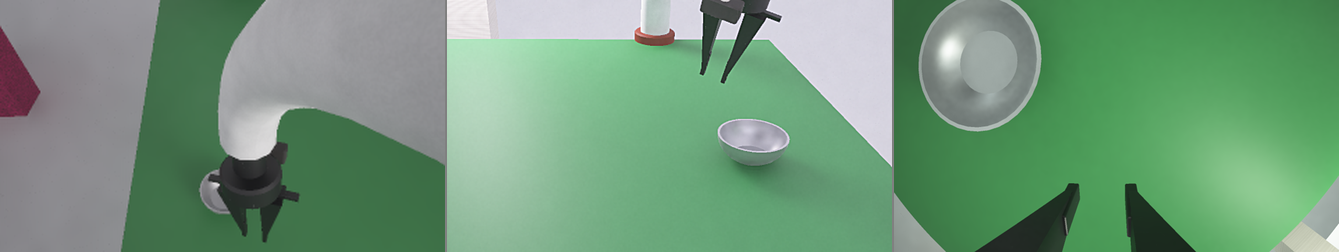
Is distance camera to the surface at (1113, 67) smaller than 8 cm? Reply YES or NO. NO
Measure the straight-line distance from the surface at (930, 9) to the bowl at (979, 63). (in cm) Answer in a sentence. Measured point to point, the surface at (930, 9) and the bowl at (979, 63) are 7.8 cm apart.
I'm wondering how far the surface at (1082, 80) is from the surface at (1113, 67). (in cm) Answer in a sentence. The surface at (1113, 67) and the surface at (1082, 80) are 2.8 cm apart.
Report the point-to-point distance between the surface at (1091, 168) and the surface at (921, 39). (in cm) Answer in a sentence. As the crow flies, the surface at (1091, 168) to the surface at (921, 39) is 20.1 cm.
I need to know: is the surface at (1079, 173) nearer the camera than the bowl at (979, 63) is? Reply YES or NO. NO
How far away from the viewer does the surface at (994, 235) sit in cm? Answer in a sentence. The distance from the camera to the surface at (994, 235) comes out to 20.3 cm.
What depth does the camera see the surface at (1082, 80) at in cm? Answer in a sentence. From the viewpoint of this photo, the surface at (1082, 80) is 18.5 cm away.
